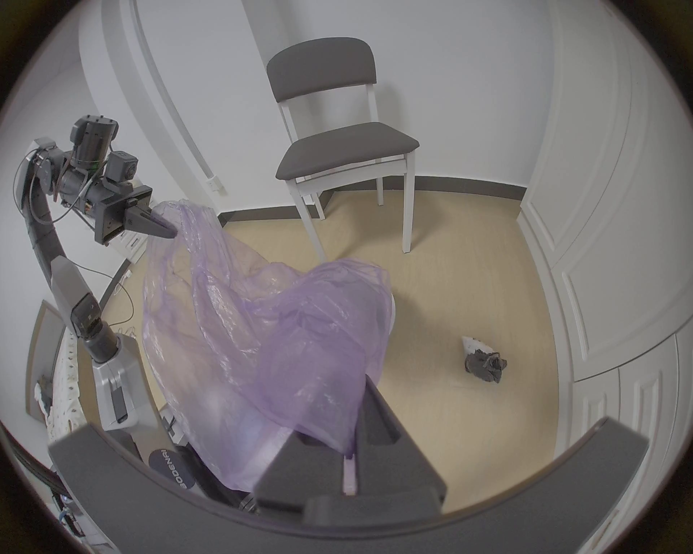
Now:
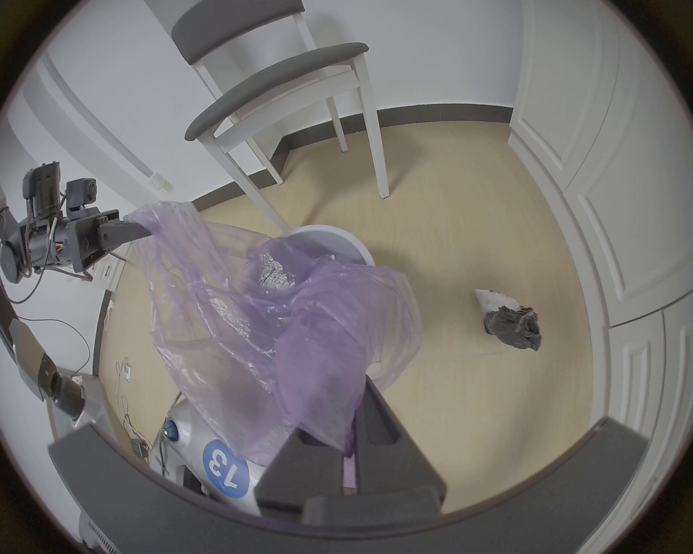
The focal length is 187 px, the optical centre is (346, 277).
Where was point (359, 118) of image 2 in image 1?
[398, 180]
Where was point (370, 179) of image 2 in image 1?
[398, 234]
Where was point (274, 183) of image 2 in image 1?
[318, 217]
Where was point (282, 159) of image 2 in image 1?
[326, 197]
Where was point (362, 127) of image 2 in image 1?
[400, 188]
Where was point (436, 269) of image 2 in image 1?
[435, 316]
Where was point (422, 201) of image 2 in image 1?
[435, 261]
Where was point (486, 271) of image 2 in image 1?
[473, 324]
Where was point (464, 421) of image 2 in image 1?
[438, 438]
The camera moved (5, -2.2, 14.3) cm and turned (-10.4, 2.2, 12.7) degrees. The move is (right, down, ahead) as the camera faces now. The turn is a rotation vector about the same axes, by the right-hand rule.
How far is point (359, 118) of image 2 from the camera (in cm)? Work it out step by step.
Same point in image 1: (398, 180)
Lens distortion: too large to triangulate
Depth by eye: about 72.8 cm
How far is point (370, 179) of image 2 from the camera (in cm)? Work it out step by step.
Same point in image 1: (398, 234)
Lens distortion: too large to triangulate
Depth by eye: about 63.5 cm
